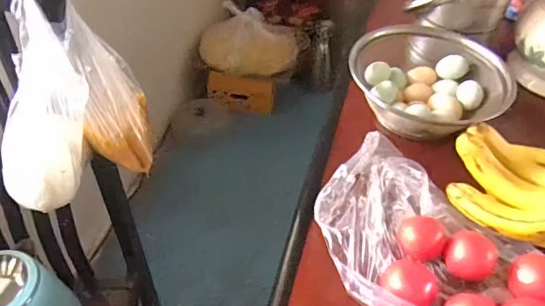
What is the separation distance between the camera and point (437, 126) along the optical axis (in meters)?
0.687

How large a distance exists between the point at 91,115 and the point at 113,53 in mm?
102

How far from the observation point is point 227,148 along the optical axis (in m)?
1.884

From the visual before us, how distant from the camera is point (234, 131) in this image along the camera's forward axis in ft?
6.161

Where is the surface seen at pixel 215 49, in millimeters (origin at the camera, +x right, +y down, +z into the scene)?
(-226, -411, 1809)

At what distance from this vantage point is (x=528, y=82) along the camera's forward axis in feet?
2.888

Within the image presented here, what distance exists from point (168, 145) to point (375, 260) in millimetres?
1410

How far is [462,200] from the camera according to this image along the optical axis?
61.2 cm

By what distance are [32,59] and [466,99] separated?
635 millimetres

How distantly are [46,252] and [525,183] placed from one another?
76.8cm

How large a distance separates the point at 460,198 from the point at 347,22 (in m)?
1.702

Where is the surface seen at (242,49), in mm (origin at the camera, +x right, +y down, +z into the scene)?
(-119, -403, 1778)

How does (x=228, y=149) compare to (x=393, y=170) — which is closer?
(x=393, y=170)

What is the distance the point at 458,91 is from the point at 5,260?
0.746 metres

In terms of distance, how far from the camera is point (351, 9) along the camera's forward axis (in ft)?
7.044

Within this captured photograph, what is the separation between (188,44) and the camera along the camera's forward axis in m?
1.823

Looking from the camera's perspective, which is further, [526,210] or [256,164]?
[256,164]

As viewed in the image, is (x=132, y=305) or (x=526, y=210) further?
(x=132, y=305)

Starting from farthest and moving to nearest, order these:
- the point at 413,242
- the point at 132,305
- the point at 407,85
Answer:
the point at 132,305 → the point at 407,85 → the point at 413,242

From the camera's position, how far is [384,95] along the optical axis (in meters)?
0.722

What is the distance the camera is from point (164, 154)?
1863 mm

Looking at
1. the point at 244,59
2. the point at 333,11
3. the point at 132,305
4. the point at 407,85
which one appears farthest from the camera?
the point at 333,11

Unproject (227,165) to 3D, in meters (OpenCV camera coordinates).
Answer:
(-0.184, 0.051, 1.881)
